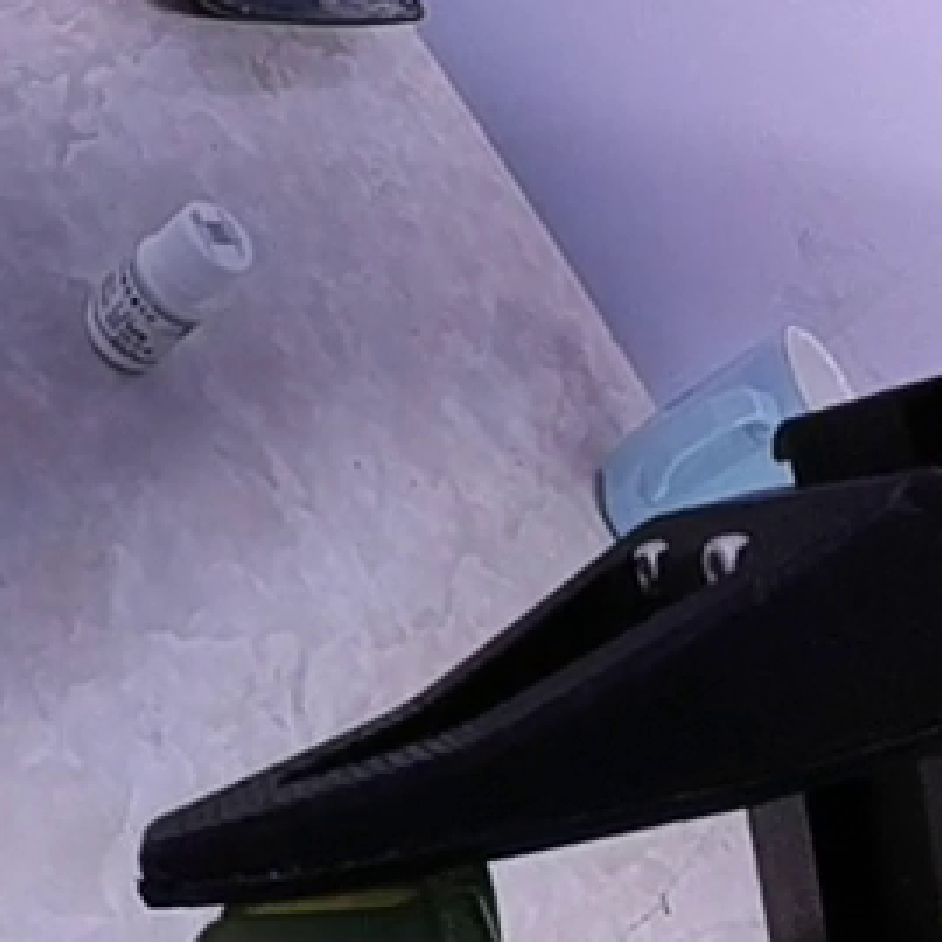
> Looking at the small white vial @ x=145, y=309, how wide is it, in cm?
approximately 2.8 centimetres
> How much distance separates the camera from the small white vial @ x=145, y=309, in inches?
approximately 13.9 inches
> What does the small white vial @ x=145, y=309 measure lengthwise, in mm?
approximately 57 millimetres
